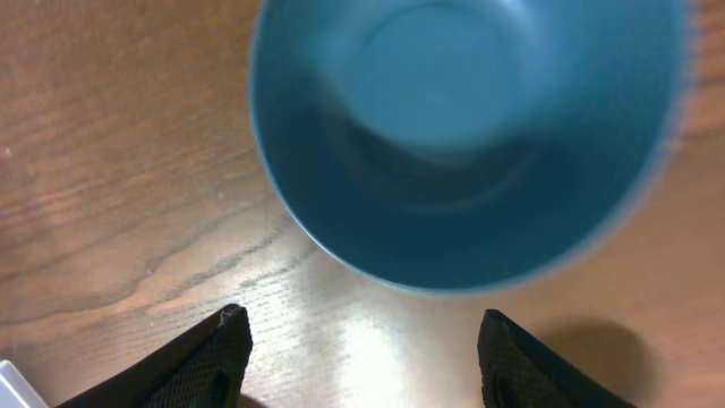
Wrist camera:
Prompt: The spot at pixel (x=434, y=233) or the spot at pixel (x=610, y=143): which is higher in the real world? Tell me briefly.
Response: The one that's higher is the spot at pixel (x=610, y=143).

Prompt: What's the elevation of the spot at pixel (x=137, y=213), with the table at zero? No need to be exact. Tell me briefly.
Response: The spot at pixel (x=137, y=213) is 0 millimetres above the table.

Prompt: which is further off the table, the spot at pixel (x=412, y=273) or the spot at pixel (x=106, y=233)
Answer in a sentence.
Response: Of the spot at pixel (x=412, y=273) and the spot at pixel (x=106, y=233), the spot at pixel (x=412, y=273) is higher.

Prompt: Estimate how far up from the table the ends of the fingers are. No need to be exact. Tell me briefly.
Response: The tool tip's height over the table is 128 millimetres.

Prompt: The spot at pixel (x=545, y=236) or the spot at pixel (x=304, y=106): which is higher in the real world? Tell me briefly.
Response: The one that's higher is the spot at pixel (x=545, y=236).

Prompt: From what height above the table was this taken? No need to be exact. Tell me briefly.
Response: The lens's height over the table is 208 millimetres.

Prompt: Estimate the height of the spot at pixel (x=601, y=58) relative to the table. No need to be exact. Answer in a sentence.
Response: Relative to the table, the height of the spot at pixel (x=601, y=58) is 34 millimetres.

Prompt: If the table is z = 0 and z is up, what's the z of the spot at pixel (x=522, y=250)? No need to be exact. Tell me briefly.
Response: The spot at pixel (x=522, y=250) is 54 millimetres above the table.

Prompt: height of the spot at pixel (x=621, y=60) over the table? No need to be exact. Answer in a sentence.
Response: Measured up from the table, the spot at pixel (x=621, y=60) is at 43 millimetres.

